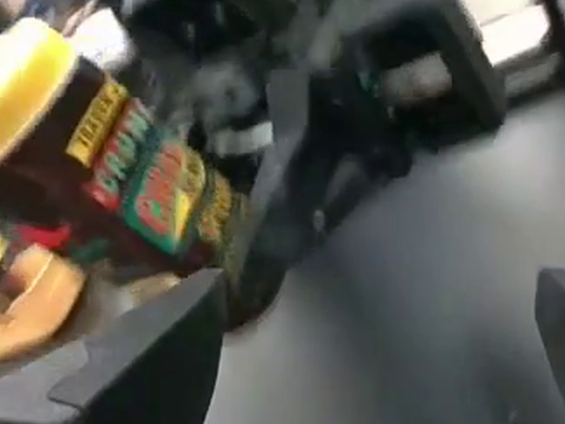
The depth of pixel x=80, y=384 is 65 millimeters.
Seen from the camera, pixel x=166, y=245 lies at a depth of 157 millimeters.
The scene depth at pixel x=491, y=84 is 182 millimeters.
Pixel x=171, y=150 is at a depth of 165 millimeters.
Between pixel x=376, y=344 and pixel x=291, y=306, the one closer to the camera is pixel x=376, y=344.
As far as I can tell, pixel x=124, y=393 is 69 millimeters from the camera.
The straight-line distance between pixel x=171, y=150 and pixel x=124, y=393 is 105 millimeters.
